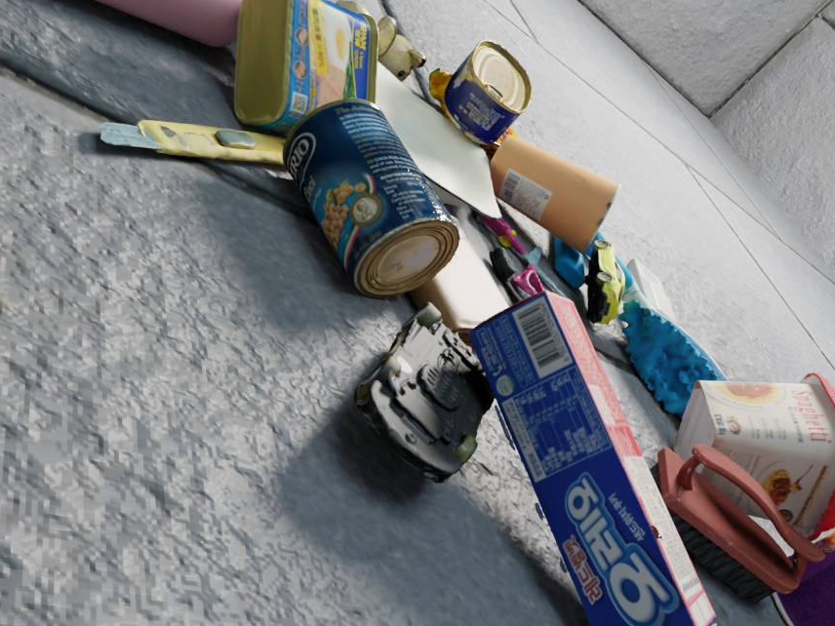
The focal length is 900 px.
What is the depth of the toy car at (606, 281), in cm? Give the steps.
Edge pixels: (605, 240), (605, 324)
Real span ≈ 8.1 cm
Span in the image = 324 − 240 = 84 px
Depth = focal length × real span / span in the image = 900 × 8.1 / 84 = 86.8 cm
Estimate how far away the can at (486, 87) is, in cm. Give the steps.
Edge pixels: (516, 60), (458, 127)
Real span ≈ 8.9 cm
Span in the image = √((516 − 458)² + (127 − 60)²) = 89 px
Depth = focal length × real span / span in the image = 900 × 8.9 / 89 = 90.0 cm
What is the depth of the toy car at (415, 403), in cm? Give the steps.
Edge pixels: (383, 354), (476, 448)
Real span ≈ 7.4 cm
Span in the image = √((476 − 383)² + (448 − 354)²) = 132 px
Depth = focal length × real span / span in the image = 900 × 7.4 / 132 = 50.5 cm
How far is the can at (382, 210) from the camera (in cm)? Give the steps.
Edge pixels: (315, 109), (423, 283)
Real span ≈ 13.2 cm
Span in the image = √((423 − 315)² + (283 − 109)²) = 205 px
Depth = focal length × real span / span in the image = 900 × 13.2 / 205 = 58.0 cm
